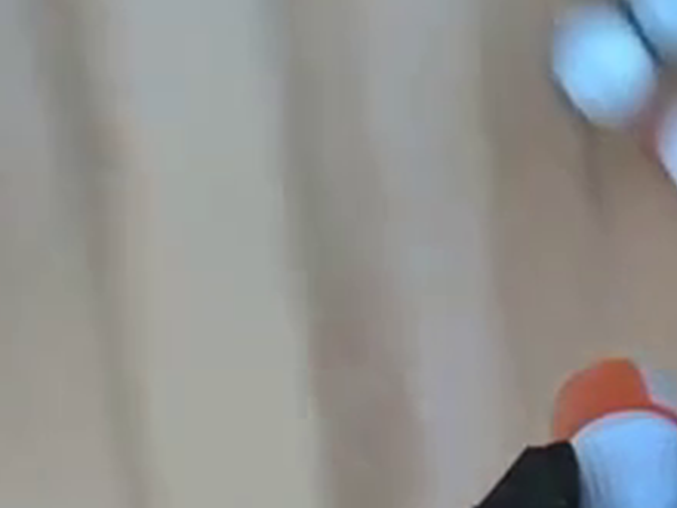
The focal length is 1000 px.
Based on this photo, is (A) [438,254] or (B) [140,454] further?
(B) [140,454]

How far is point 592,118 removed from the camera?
20.3 cm

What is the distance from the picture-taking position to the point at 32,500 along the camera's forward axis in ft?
0.863

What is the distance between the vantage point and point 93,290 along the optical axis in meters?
0.250

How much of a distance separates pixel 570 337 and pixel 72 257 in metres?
0.118

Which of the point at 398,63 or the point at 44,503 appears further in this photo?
the point at 44,503

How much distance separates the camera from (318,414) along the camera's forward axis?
0.247 metres

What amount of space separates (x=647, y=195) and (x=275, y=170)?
0.086 metres

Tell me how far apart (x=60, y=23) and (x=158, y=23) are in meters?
0.022

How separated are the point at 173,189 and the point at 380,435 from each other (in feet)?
0.248

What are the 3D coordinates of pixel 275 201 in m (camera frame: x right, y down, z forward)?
(-0.013, -0.012, 0.238)

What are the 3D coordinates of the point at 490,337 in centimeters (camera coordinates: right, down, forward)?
(3.7, 2.0, 23.6)

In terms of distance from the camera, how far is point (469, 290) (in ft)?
0.769

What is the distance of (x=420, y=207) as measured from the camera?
0.763 feet

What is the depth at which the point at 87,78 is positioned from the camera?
9.44 inches

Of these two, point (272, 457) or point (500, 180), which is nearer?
point (500, 180)

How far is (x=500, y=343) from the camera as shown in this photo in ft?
0.773

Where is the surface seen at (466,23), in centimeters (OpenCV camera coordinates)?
(2.9, -5.1, 22.3)

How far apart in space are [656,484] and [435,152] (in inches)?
5.54

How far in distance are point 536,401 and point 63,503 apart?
0.120m

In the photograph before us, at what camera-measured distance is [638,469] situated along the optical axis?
3.91 inches
